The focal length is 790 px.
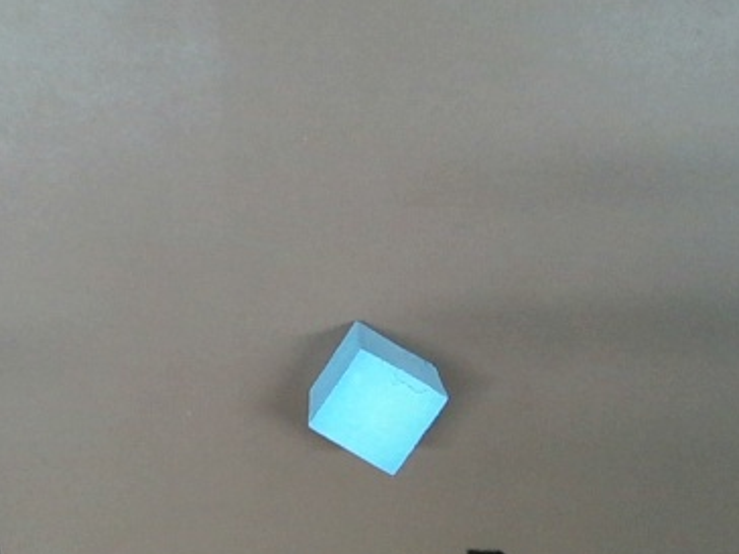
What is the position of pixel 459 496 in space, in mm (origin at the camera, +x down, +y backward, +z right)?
(151, -547, 61)

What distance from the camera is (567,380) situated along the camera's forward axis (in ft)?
1.75

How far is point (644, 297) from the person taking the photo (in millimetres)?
525

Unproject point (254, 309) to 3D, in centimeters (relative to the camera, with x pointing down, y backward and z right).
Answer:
(2.1, -51.1, -7.6)

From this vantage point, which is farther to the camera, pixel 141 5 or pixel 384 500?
pixel 384 500

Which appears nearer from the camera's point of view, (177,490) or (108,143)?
(108,143)

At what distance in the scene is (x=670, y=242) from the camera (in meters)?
0.52

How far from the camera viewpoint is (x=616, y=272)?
0.52 m

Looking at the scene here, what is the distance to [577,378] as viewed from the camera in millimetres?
534

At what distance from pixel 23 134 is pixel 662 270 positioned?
415 mm

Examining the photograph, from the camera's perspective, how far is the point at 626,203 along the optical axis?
51.2 centimetres

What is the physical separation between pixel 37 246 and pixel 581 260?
1.149 feet

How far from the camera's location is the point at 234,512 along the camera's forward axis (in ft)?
1.78

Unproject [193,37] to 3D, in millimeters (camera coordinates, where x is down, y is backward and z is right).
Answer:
(-146, -472, -107)

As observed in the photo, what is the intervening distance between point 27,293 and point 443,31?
31.3 cm

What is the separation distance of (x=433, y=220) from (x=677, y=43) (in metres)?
0.18

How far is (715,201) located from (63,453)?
0.46 metres

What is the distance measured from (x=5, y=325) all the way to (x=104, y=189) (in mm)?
117

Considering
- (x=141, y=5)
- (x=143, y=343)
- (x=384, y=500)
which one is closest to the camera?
(x=141, y=5)

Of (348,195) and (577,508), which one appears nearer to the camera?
(348,195)

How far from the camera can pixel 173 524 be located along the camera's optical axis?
0.54 metres

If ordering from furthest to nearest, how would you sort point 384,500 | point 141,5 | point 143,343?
point 384,500, point 143,343, point 141,5

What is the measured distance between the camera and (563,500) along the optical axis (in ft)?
1.81
